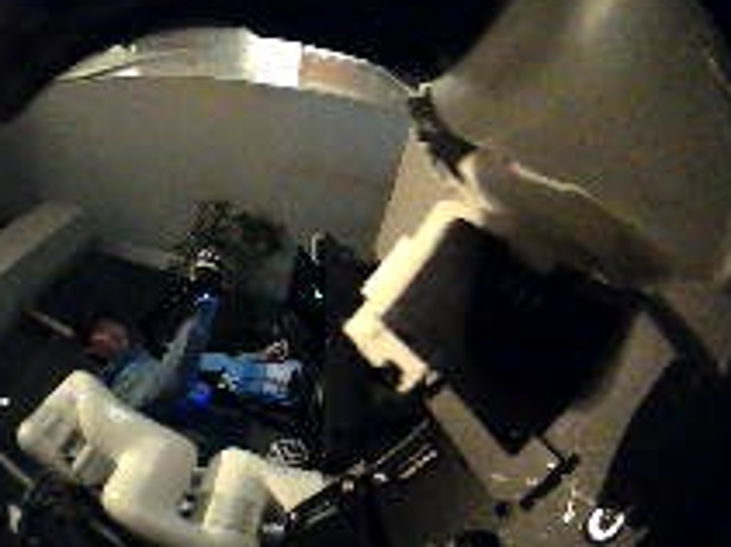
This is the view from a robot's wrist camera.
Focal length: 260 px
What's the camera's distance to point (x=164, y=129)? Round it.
1.4 meters.
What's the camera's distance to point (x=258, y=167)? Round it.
1.7 meters.
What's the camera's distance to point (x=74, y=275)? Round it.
1.5 meters.
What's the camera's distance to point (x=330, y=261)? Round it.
1.0 meters.
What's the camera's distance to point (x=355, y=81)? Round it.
3.5 meters.
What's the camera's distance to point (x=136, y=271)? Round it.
2.0 meters.
